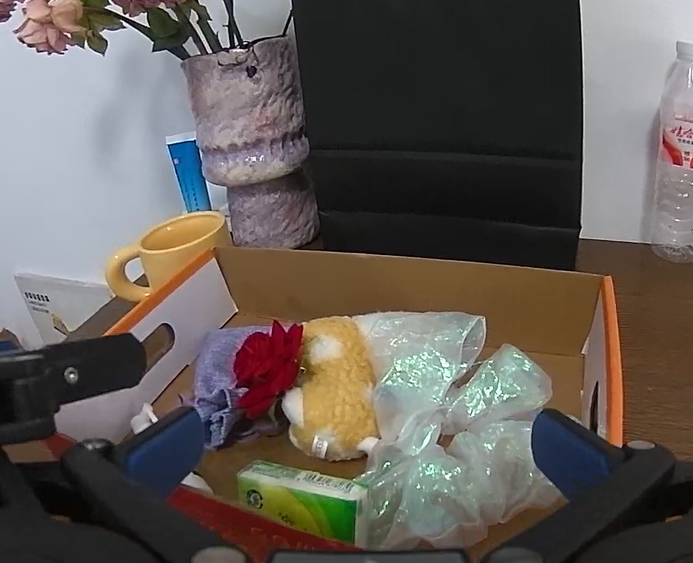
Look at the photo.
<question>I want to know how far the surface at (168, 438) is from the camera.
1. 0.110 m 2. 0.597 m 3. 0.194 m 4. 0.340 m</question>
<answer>1</answer>
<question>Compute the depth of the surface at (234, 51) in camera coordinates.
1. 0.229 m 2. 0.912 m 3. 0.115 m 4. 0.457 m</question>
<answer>4</answer>
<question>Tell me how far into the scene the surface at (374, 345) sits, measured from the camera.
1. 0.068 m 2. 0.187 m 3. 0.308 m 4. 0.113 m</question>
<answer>3</answer>
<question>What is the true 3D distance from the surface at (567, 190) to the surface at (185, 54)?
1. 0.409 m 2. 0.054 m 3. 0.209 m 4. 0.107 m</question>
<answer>1</answer>
